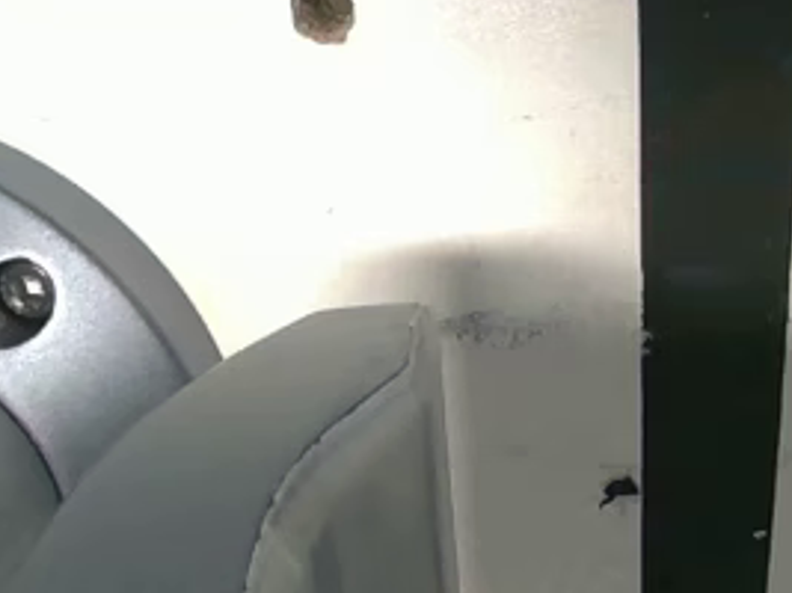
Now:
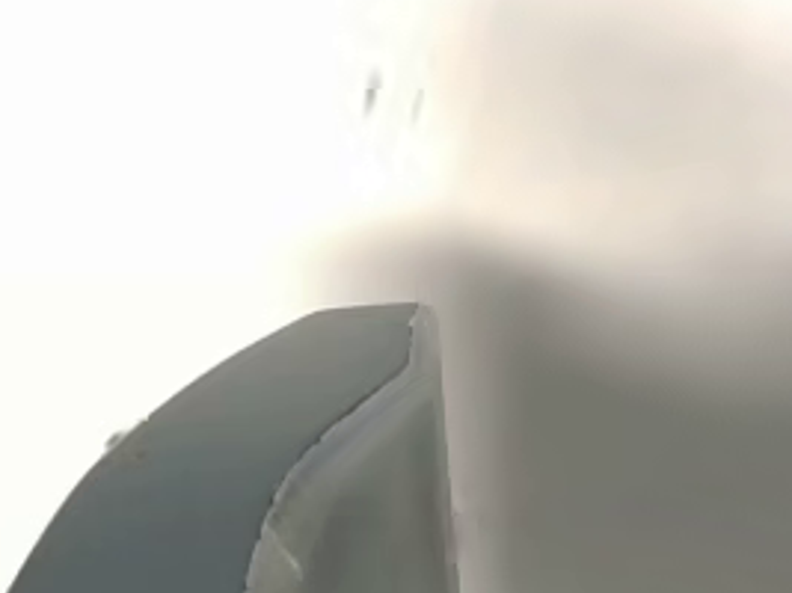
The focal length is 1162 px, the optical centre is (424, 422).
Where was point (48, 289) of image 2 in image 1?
out of view
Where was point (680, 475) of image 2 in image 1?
out of view
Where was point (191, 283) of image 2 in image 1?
out of view
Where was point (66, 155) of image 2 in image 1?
out of view
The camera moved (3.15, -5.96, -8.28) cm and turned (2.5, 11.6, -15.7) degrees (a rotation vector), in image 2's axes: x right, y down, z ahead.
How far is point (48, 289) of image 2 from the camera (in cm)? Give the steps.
Match in image 1: out of view, so can't triangulate
Depth by eye ~ 21.9 cm
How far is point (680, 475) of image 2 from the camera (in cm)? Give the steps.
Match in image 1: out of view, so can't triangulate
Depth by eye ~ 21.4 cm
